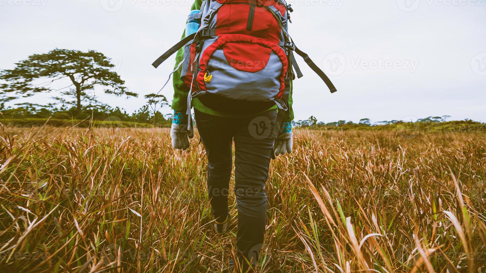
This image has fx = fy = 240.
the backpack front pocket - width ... 0.354 metres.
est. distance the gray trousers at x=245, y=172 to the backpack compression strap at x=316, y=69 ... 0.643 metres.
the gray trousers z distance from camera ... 1.105 metres.
